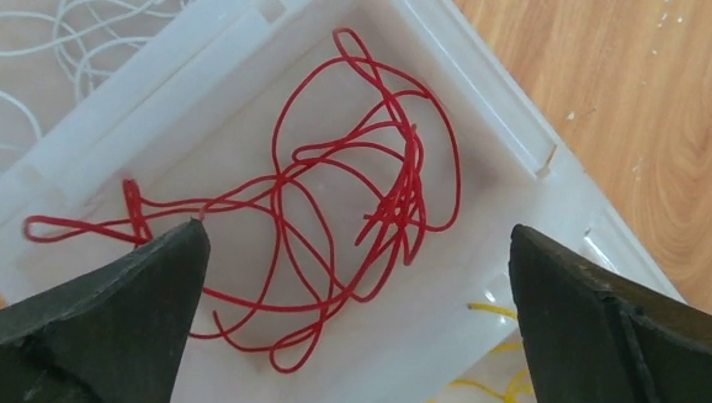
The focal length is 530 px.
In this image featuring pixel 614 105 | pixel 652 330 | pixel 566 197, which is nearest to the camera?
pixel 652 330

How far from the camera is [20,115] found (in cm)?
23.5

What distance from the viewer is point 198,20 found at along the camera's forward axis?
158mm

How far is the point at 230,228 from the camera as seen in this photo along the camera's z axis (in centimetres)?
24.6

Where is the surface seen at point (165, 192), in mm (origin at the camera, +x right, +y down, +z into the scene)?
(-87, -4, 243)

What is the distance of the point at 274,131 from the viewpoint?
0.780 feet

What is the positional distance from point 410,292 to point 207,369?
8.9 centimetres

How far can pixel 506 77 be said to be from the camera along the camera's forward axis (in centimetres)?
20.5

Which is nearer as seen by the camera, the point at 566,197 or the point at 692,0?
the point at 566,197

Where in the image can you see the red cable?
(323, 205)

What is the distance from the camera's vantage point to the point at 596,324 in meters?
0.10

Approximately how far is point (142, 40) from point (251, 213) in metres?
0.09

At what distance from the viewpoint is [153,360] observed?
11.3cm

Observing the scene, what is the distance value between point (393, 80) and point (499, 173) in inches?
2.45

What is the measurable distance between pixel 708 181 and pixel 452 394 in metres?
0.16

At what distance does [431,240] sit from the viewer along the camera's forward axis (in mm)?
234

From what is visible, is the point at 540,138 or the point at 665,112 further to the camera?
the point at 665,112

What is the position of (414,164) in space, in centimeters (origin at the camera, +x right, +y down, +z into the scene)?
(2.6, -1.7, 23.9)
